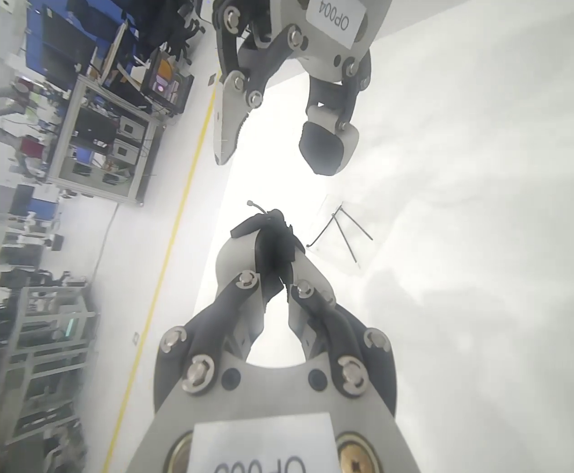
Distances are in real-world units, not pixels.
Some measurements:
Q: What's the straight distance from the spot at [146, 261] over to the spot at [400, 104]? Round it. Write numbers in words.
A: One hundred ten inches.
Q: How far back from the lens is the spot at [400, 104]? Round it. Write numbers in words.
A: Thirteen inches.
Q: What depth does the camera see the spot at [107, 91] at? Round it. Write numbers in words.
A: Eighty-nine inches.
